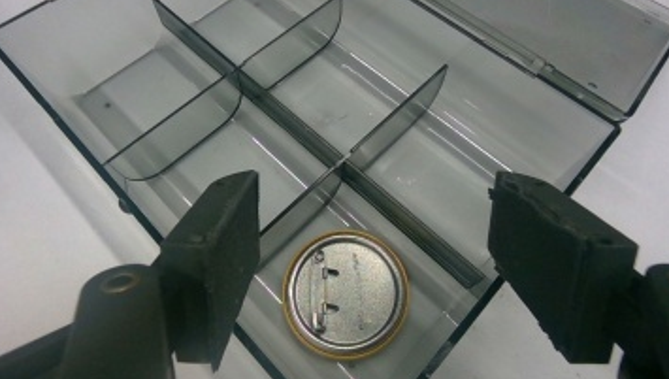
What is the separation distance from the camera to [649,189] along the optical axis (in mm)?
163

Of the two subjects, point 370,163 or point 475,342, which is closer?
point 475,342

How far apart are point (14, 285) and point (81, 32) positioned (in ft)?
0.412

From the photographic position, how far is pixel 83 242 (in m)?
0.158

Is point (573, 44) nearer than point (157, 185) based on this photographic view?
No

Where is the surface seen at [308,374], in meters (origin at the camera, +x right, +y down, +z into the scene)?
(-0.009, 0.061, 0.137)

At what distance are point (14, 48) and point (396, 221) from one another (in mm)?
155

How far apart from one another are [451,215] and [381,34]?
3.80 inches

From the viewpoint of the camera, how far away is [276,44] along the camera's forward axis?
0.545 ft

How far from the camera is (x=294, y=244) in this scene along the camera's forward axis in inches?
6.06

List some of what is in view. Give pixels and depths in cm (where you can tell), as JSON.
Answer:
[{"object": "curved divider", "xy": [304, 214]}, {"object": "round pin badge", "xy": [345, 293], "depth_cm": 14.3}]

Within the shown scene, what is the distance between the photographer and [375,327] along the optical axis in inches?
5.40

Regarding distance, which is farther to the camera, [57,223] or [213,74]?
[213,74]

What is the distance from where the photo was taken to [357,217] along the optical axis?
15.6 cm

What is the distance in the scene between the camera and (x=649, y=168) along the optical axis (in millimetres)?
167

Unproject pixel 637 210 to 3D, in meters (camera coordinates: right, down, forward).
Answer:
(0.120, 0.008, 0.160)

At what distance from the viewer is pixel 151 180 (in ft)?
0.545

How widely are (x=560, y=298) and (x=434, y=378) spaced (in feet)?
0.263
